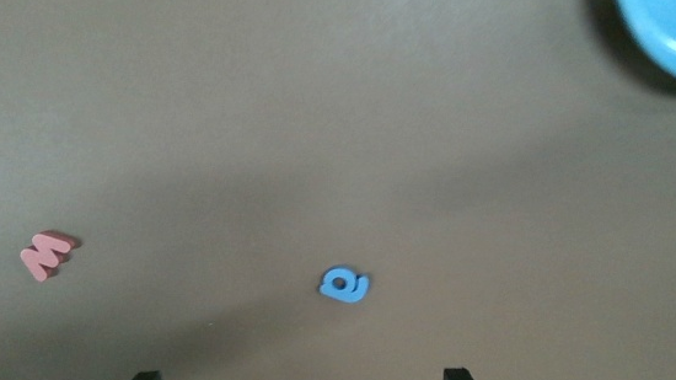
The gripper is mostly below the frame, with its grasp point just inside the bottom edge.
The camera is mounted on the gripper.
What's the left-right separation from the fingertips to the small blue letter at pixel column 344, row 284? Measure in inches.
Close to 0.8 inches to the right.
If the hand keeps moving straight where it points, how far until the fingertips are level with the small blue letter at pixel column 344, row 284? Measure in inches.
Approx. 7.5 inches.
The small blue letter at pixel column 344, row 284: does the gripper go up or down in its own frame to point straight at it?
Shift down.
